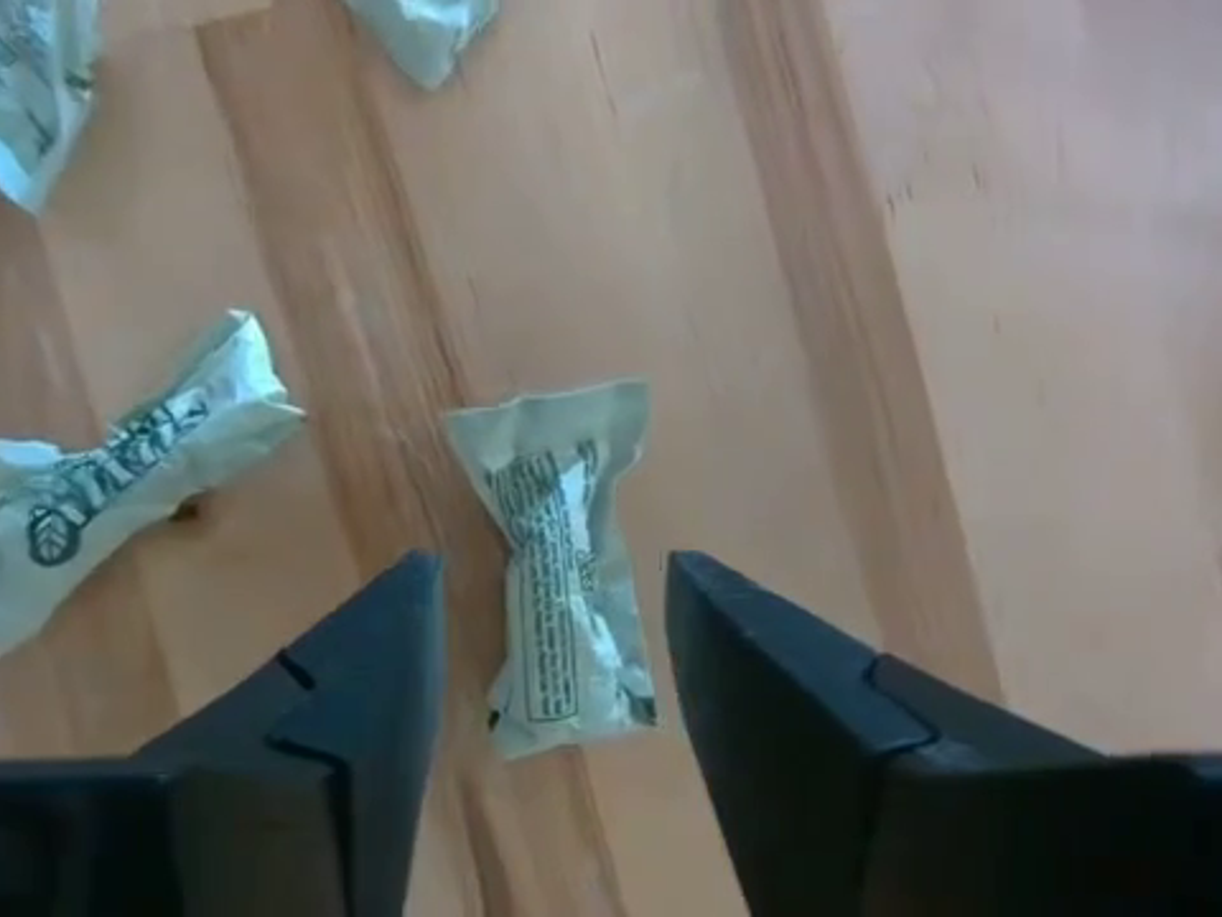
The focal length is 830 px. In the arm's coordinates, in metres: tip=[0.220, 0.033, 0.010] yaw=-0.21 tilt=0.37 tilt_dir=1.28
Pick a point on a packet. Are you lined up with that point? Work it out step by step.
Packet: pixel (546, 447)
Going straight down, the gripper lands at: (563, 581)
Offset right in the picture ~ -0.002 m
Offset up in the picture ~ 0.019 m
Picture right, in the arm's axes = (cos(yaw), sin(yaw)) = (cos(-0.21), sin(-0.21)) = (0.978, -0.208)
Picture up, in the arm's axes = (-sin(yaw), cos(yaw)) = (0.208, 0.978)
Move = offset right * picture right + offset up * picture up = -0.002 * (0.978, -0.208) + 0.019 * (0.208, 0.978) = (0.002, 0.019) m
New position = tip + move = (0.220, 0.033) + (0.002, 0.019) = (0.222, 0.052) m
Distance to move = sqrt(0.002**2 + 0.019**2) = 0.019 m
Lined up (within 0.02 m)? 0.019 < 0.02, so yes
